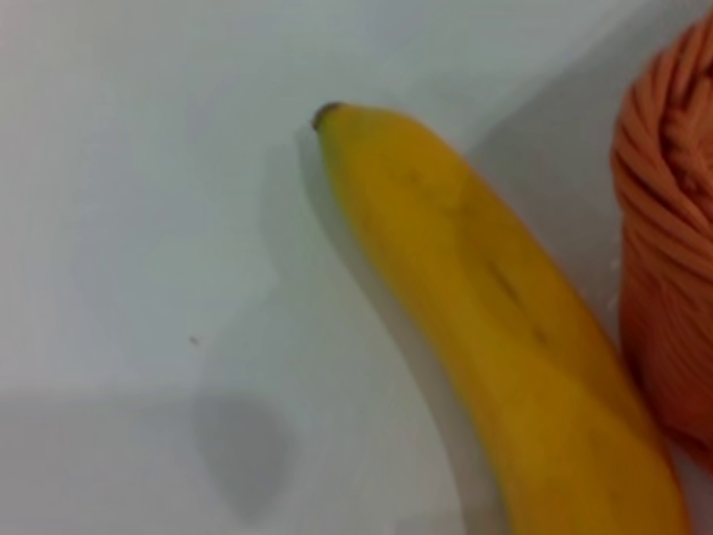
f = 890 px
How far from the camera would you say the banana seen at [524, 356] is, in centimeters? It's roughly 20.7 centimeters from the lens.
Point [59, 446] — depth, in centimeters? The camera is 21.7 centimeters from point [59, 446].
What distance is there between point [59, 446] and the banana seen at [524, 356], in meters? Best guess: 0.112 meters.
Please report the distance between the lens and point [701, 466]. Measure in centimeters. Depth: 22.8 centimeters.
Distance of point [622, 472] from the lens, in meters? It's about 0.195 meters away.
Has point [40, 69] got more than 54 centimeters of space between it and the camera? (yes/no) no
